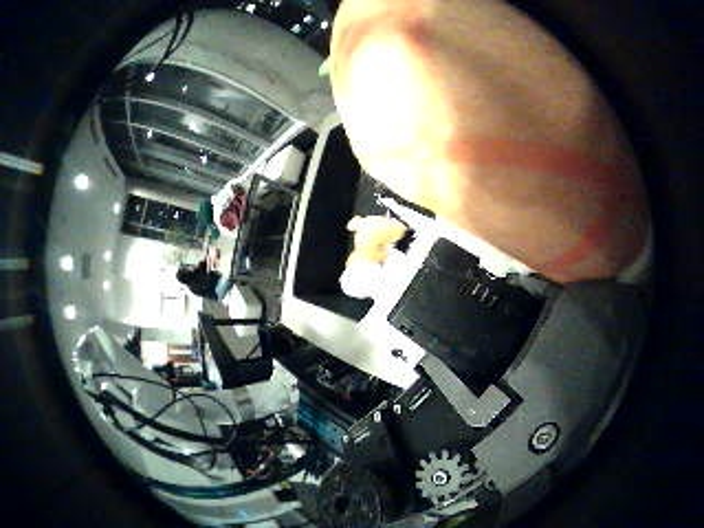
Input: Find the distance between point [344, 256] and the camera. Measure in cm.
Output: 40.9 centimetres.
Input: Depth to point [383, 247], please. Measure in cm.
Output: 28.3 centimetres.
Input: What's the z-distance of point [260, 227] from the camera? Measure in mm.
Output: 2484 millimetres.
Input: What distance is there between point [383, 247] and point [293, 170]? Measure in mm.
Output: 1975 millimetres.
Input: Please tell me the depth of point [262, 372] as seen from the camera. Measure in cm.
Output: 55.6 centimetres.
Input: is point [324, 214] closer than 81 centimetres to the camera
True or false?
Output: True.
